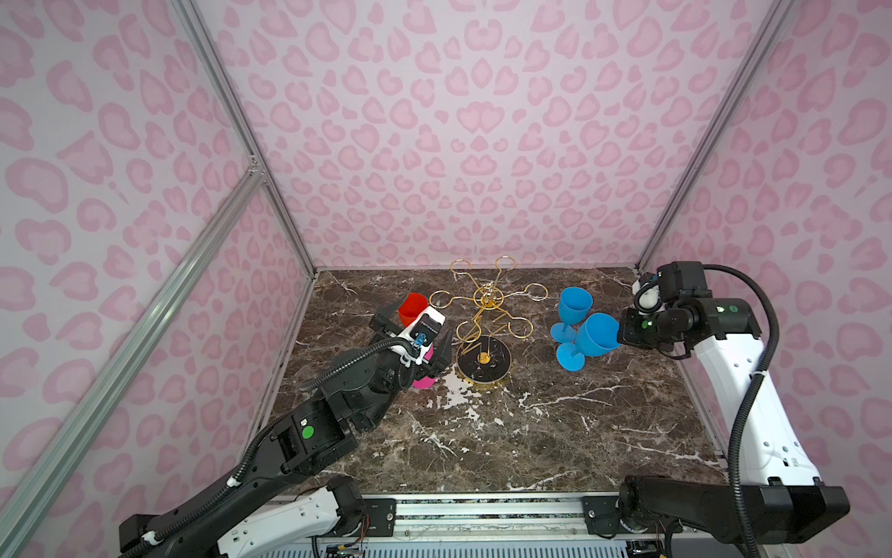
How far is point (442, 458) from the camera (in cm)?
83.1
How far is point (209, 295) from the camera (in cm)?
79.5
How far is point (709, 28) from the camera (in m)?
0.745
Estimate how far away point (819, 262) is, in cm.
67.1
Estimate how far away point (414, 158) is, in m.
0.965
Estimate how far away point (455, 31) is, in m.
0.755
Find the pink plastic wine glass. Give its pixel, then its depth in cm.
(426, 382), 95.1 cm
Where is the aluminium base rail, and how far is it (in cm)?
(424, 527), 73.9 cm
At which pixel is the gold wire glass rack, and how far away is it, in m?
(482, 357), 0.967 m
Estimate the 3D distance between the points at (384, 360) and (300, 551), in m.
0.526
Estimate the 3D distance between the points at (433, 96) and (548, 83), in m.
0.278
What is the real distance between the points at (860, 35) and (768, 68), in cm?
17.2
